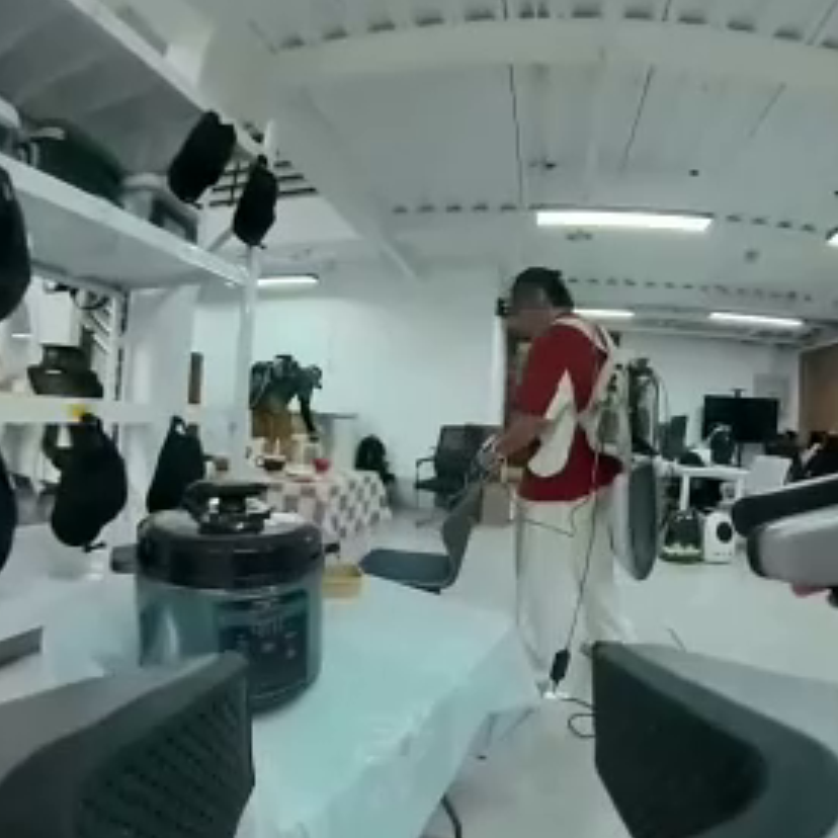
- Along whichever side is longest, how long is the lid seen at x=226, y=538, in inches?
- 8.9 inches
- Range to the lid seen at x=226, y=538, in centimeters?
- 51.4 centimeters
